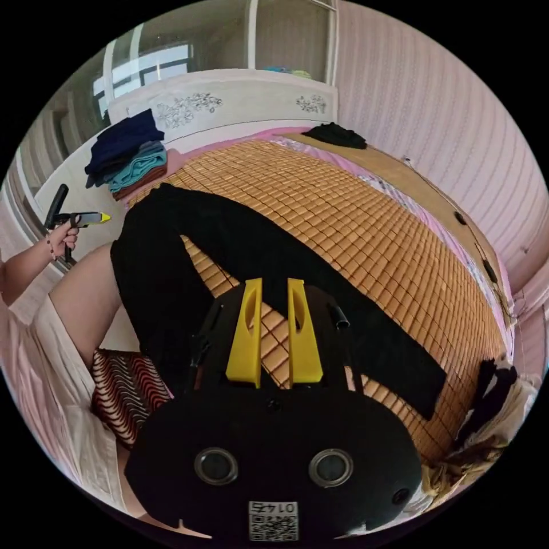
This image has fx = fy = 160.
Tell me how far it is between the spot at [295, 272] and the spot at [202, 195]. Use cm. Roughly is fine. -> Best guess: 35 centimeters.
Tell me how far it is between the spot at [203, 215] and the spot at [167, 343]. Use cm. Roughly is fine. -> Best guess: 29 centimeters.
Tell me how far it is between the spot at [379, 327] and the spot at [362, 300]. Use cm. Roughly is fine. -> Best guess: 5 centimeters.
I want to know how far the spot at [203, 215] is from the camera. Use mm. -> Somewhere near 343 millimeters.
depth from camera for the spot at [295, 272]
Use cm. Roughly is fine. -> 26 centimeters or so.
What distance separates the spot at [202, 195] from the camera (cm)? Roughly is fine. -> It's about 40 centimeters away.
